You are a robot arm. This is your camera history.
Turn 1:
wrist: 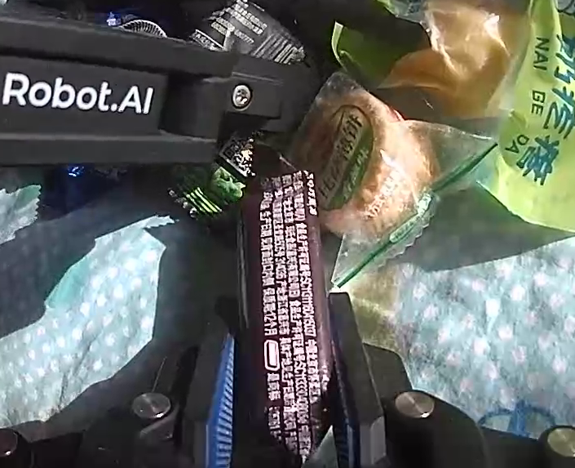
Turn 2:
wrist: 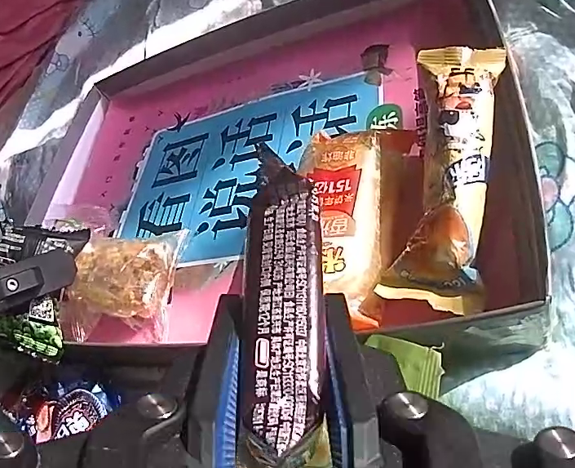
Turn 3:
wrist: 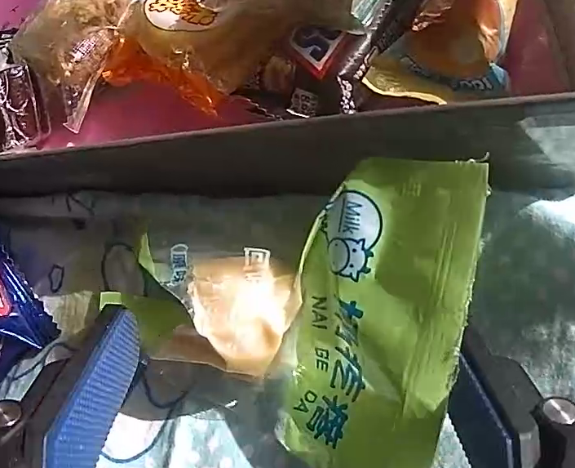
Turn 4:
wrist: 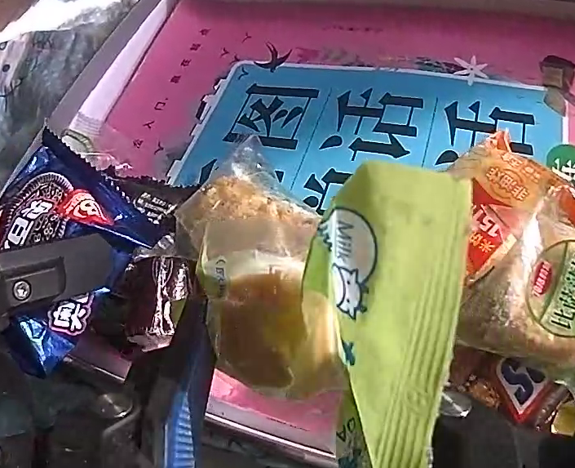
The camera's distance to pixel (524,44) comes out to 8.3 in.
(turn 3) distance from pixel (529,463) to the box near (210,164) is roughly 3.8 in
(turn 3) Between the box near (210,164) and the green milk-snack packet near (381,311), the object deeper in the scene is the box.
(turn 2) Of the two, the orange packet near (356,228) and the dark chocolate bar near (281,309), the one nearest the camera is the dark chocolate bar.
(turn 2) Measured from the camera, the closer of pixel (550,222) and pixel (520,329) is pixel (520,329).
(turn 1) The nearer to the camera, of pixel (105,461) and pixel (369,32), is pixel (105,461).
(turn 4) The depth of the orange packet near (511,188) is 6.0 in.
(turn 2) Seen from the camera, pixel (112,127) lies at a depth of 14.6 in.
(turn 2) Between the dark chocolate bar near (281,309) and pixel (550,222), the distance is 5.3 in.
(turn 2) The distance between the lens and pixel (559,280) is 6.8 in.
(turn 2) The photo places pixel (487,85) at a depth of 7.2 in.
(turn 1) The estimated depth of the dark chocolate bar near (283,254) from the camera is 4.3 in.
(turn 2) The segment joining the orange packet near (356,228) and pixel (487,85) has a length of 3.1 in.
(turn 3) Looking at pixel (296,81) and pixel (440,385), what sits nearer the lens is pixel (440,385).
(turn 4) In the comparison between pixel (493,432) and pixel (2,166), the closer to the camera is pixel (493,432).
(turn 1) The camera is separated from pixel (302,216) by 4.4 in.
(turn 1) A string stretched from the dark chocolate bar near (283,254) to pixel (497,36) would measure 2.8 in.
